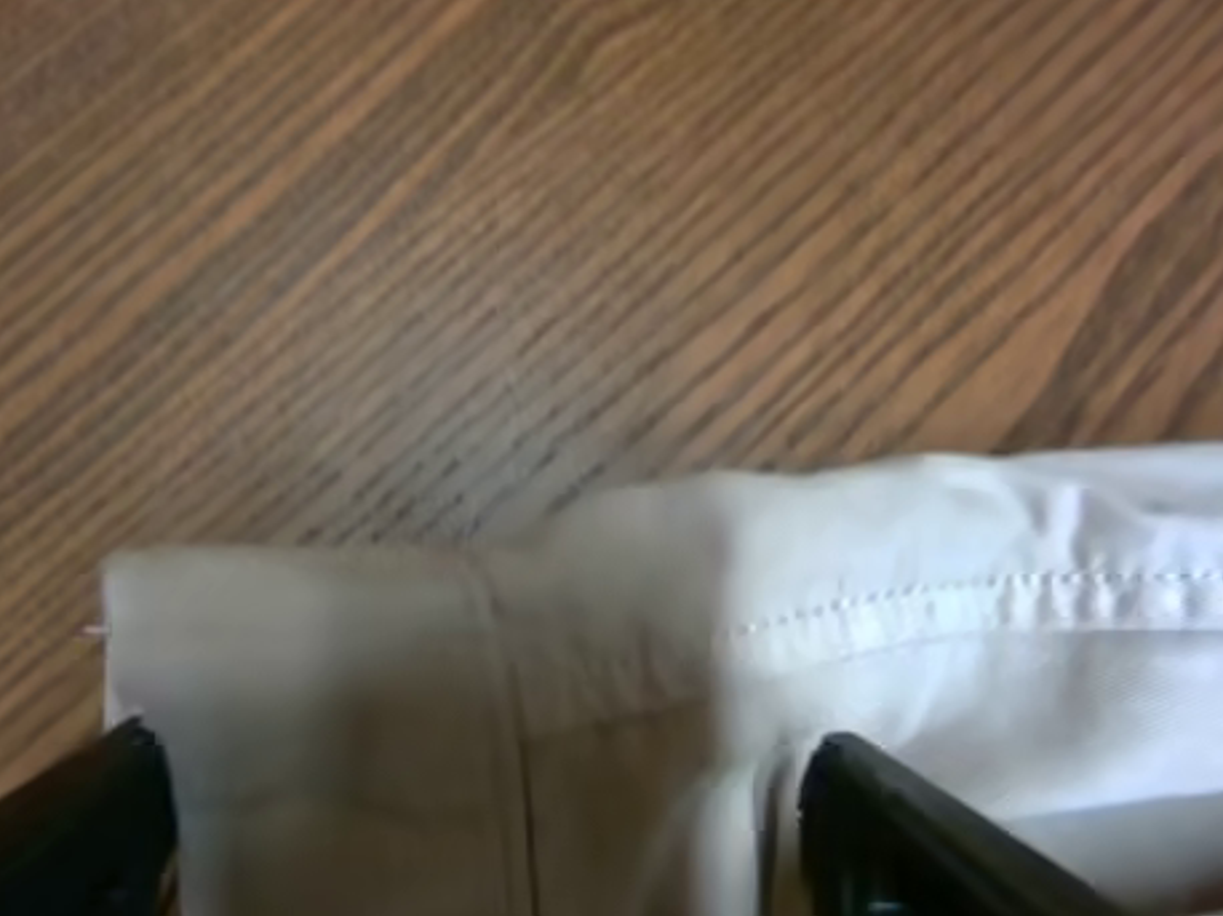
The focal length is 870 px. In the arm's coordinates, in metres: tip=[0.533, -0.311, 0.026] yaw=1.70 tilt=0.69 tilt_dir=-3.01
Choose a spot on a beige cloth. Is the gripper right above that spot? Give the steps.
Beige cloth: pixel (476, 725)
Where the gripper would land: (491, 753)
Gap right in the image ≈ -0.003 m
Gap up in the image ≈ 0.003 m
Image right, in the arm's axes = (cos(yaw), sin(yaw)) = (cos(1.70), sin(1.70)) = (-0.129, 0.992)
Image up, in the arm's axes = (-sin(yaw), cos(yaw)) = (-0.992, -0.129)
Move = gap right × image right + gap up × image up = -0.003 × (-0.129, 0.992) + 0.003 × (-0.992, -0.129) = (-0.003, -0.003) m
Target = tip + move = (0.533, -0.311) + (-0.003, -0.003) = (0.530, -0.314) m
Length of the move = √((-0.003)² + (-0.003)²) = 0.004 m
Lined up (within 0.02 m)? 0.004 < 0.02, so yes
